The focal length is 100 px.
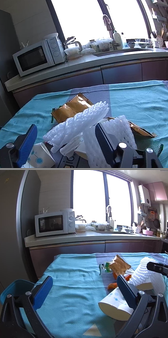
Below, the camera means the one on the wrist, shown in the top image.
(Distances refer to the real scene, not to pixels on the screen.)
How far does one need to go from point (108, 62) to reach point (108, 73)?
0.080 m

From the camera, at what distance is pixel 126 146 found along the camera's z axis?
6.7cm

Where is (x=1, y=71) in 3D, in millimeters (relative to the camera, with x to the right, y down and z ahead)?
(-665, -133, 639)

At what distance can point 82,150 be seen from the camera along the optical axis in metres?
0.145

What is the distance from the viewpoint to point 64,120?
22.7cm

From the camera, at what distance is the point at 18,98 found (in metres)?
0.691

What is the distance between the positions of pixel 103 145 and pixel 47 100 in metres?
0.389

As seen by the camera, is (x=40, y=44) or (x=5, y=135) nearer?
(x=5, y=135)

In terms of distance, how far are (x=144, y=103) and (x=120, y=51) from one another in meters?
0.880

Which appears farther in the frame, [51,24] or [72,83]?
[51,24]

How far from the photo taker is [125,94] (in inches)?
13.44

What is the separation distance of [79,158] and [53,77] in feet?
1.922

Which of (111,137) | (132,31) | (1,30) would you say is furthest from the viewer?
(132,31)

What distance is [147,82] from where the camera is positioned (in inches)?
14.56

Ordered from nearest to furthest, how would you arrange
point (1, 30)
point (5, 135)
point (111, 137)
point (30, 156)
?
point (111, 137), point (30, 156), point (5, 135), point (1, 30)

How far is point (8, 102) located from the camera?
638mm

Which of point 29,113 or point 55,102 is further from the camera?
point 55,102

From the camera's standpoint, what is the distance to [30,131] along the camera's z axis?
83 millimetres

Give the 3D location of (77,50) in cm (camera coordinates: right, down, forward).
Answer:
(-5.4, -31.1, 91.3)

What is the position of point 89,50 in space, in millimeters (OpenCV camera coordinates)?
(68, -378, 1107)

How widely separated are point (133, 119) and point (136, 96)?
0.114 metres

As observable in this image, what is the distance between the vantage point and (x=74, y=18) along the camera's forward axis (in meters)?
1.125

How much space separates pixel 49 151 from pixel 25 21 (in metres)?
1.378
